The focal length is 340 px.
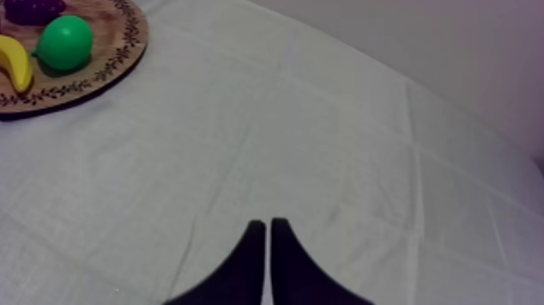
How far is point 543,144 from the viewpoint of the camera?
1.891 ft

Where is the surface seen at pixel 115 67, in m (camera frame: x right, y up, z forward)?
(-0.200, 0.108, 0.383)

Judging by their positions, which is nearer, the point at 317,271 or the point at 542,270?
the point at 317,271

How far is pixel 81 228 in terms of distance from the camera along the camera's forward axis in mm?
251

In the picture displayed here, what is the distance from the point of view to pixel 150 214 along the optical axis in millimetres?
278

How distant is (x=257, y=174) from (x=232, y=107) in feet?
0.339

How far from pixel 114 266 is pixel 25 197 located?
123 mm

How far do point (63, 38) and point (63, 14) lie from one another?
0.535 ft

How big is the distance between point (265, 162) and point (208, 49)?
0.221 meters

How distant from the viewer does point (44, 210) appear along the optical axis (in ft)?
0.831

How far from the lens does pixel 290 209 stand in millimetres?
317

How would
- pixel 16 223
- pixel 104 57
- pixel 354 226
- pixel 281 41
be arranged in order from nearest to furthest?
pixel 16 223 → pixel 354 226 → pixel 104 57 → pixel 281 41

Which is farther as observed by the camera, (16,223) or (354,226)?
(354,226)

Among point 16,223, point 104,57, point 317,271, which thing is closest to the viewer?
point 317,271

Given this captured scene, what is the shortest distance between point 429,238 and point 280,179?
7.11 inches

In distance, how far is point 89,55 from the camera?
1.239 feet

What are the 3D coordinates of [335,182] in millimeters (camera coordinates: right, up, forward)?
(68, -33, 357)

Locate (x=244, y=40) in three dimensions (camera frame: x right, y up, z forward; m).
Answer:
(-0.044, 0.177, 0.510)

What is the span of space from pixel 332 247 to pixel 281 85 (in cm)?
24.2

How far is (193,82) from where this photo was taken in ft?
1.362

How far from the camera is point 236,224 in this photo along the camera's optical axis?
0.290 m

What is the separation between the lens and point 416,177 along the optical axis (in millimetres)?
403

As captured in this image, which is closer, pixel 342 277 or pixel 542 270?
pixel 342 277
